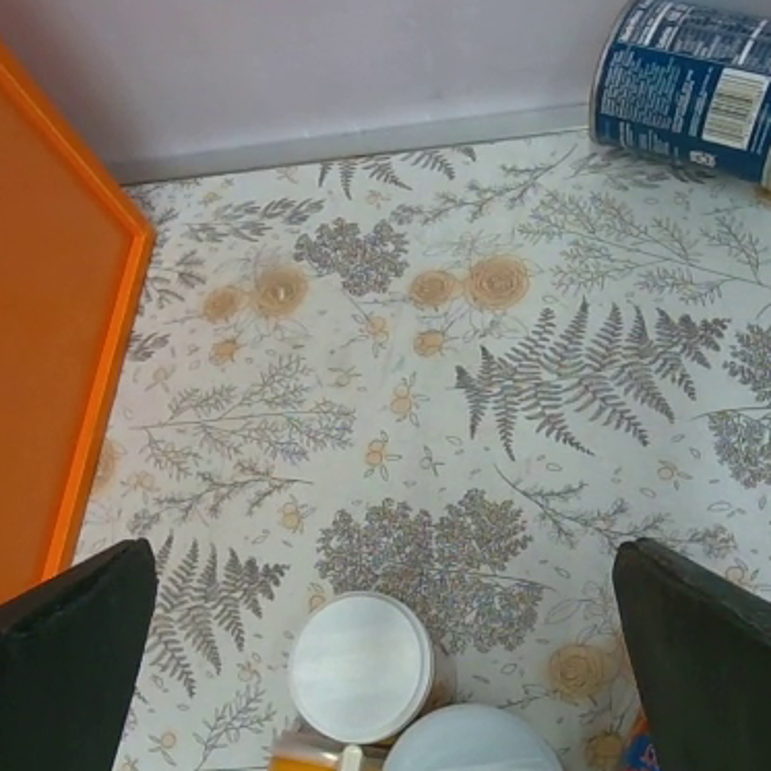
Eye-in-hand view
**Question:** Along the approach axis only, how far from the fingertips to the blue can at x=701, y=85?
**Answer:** 14 in.

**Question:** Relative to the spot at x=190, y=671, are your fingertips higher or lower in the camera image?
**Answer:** Higher.

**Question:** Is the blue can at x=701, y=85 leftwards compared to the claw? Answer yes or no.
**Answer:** No.

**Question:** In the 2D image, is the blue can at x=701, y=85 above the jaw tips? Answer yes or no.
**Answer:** Yes.

